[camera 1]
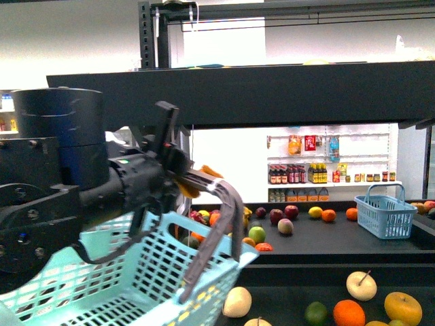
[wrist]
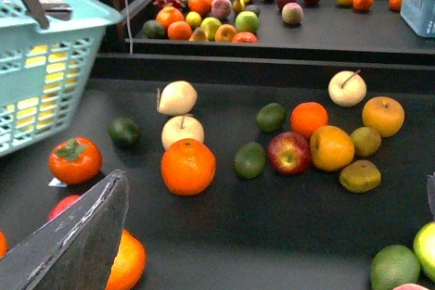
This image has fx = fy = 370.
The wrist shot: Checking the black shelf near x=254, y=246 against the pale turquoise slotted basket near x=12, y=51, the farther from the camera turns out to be the black shelf.
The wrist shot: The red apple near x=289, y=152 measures 7.8 centimeters across.
